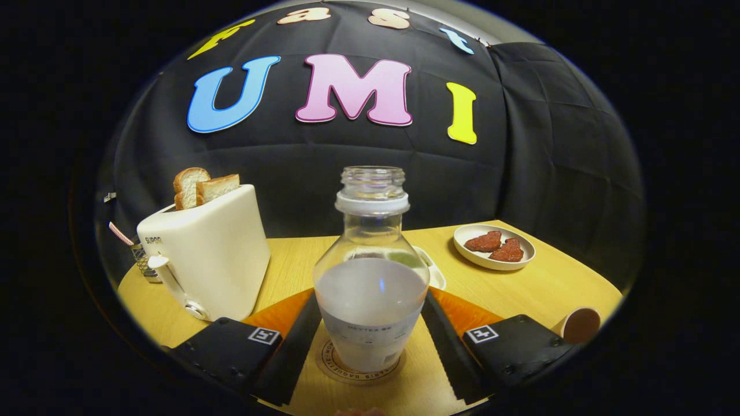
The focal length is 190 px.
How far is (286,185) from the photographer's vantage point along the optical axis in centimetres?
46.0

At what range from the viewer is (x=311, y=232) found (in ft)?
1.720

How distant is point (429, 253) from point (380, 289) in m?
0.310

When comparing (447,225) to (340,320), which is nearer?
(340,320)

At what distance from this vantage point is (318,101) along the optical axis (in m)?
0.409

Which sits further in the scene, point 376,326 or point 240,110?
point 240,110

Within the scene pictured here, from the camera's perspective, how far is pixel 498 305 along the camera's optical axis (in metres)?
0.210

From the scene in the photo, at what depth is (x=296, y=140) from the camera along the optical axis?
43.0cm

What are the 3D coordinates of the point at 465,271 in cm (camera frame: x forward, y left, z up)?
(30.8, -16.8, -11.9)

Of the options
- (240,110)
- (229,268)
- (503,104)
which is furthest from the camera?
(503,104)

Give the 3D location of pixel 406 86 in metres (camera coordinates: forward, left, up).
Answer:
(0.467, -0.101, 0.478)

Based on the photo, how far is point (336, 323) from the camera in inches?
3.55

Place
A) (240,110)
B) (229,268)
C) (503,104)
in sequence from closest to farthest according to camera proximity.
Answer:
(229,268) → (240,110) → (503,104)

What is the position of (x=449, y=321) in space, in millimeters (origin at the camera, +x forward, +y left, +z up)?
(88, -44, -71)

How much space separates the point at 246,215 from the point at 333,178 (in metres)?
0.298

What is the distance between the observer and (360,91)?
1.417 feet

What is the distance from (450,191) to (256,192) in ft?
2.061

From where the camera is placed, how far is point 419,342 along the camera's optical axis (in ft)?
0.542

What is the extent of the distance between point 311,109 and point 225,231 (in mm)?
429

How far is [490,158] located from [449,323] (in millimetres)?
840

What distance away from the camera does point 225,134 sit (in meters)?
0.347

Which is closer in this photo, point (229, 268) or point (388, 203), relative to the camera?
point (388, 203)

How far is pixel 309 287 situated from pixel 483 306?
26.6 cm
